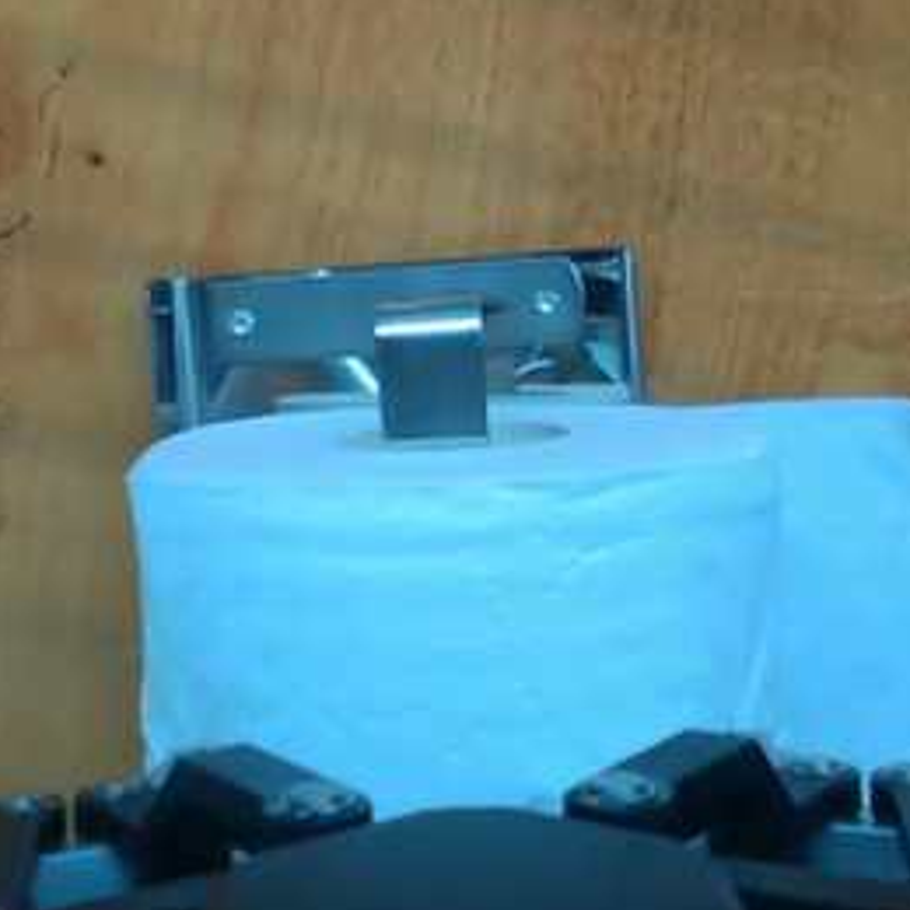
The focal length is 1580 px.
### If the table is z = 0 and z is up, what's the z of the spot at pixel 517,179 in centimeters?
0

